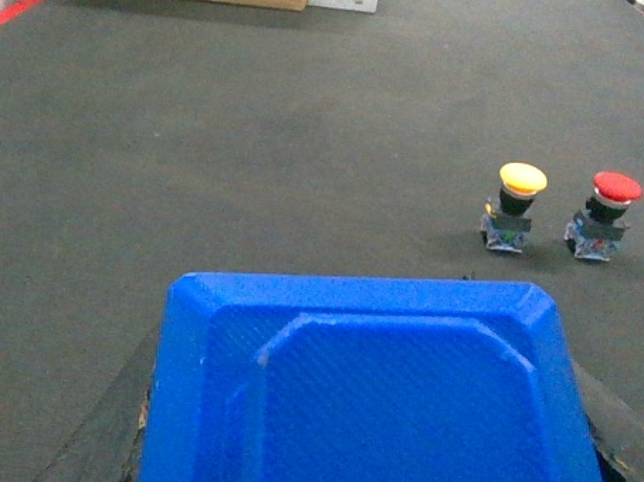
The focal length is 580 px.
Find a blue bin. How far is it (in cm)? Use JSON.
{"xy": [308, 393], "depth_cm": 6.1}
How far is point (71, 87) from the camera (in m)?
0.78
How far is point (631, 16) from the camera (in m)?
1.26
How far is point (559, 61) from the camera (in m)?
1.00
